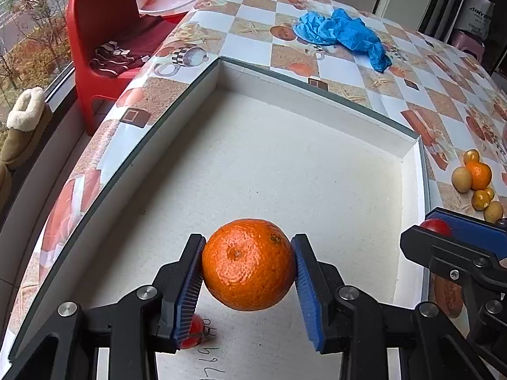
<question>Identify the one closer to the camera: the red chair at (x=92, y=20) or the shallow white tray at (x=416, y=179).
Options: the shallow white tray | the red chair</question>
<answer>the shallow white tray</answer>
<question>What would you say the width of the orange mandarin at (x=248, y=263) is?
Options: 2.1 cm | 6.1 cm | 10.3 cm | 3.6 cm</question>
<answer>3.6 cm</answer>
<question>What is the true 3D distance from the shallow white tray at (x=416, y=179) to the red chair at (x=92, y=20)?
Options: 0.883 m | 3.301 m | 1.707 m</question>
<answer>0.883 m</answer>
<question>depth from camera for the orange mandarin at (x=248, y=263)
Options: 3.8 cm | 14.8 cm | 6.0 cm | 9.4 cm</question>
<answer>9.4 cm</answer>
